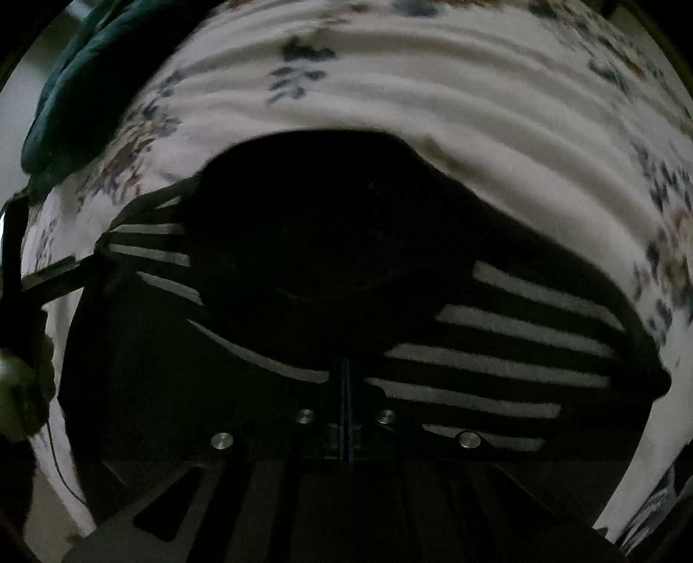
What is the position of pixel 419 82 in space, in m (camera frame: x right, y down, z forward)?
(0.045, -0.130, 0.119)

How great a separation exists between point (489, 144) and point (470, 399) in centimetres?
12.9

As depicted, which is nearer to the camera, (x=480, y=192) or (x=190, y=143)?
(x=480, y=192)

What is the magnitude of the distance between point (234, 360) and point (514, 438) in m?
0.15

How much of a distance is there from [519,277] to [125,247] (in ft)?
0.91

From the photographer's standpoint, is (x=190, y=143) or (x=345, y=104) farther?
(x=190, y=143)

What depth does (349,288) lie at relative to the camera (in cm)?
12.6

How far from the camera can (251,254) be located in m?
0.14

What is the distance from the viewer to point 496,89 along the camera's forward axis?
0.11 metres

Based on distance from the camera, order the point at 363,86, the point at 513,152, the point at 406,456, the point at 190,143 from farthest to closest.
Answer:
the point at 190,143 > the point at 363,86 > the point at 513,152 > the point at 406,456

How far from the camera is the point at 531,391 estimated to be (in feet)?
0.32

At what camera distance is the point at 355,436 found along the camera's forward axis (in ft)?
0.26

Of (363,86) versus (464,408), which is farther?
(363,86)

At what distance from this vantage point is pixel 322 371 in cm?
13.1

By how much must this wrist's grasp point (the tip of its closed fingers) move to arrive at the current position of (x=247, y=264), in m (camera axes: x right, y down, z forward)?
(-0.055, -0.053, 0.009)

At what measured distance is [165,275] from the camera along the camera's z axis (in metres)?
0.16

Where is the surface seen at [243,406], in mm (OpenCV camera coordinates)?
(-56, 61, 130)

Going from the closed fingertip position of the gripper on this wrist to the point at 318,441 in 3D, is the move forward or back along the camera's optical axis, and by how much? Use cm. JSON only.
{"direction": "back", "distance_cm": 5.2}

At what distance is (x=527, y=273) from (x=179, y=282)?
0.21 metres

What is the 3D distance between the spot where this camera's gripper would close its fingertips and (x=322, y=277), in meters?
0.05

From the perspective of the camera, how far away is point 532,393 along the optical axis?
0.10m

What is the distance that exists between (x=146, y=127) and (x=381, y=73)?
0.26 m

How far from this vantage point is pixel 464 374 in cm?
11.2

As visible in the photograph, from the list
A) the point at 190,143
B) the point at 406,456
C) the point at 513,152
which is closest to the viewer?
the point at 406,456

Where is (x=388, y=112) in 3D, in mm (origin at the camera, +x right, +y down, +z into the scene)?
(26, -106, 126)

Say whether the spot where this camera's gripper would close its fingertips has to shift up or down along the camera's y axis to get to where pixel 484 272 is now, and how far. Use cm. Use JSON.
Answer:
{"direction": "up", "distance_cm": 4.7}

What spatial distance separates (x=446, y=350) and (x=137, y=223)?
0.24 m
